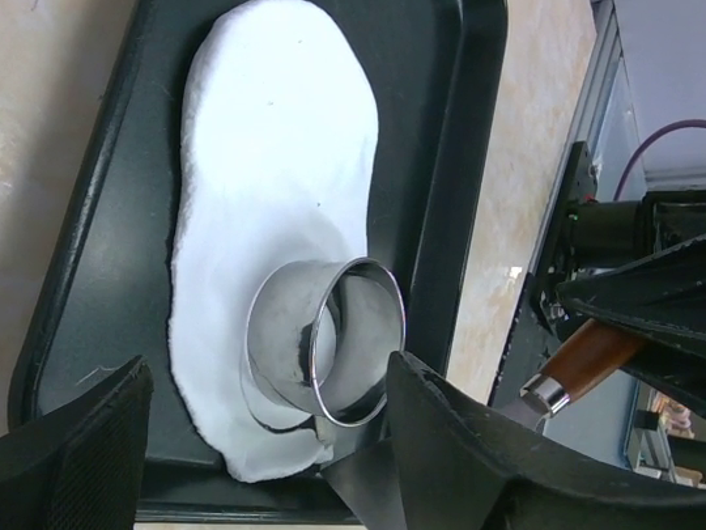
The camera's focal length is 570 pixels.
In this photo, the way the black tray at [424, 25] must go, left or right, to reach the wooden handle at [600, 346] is right.
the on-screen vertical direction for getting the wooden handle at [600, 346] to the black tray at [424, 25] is up
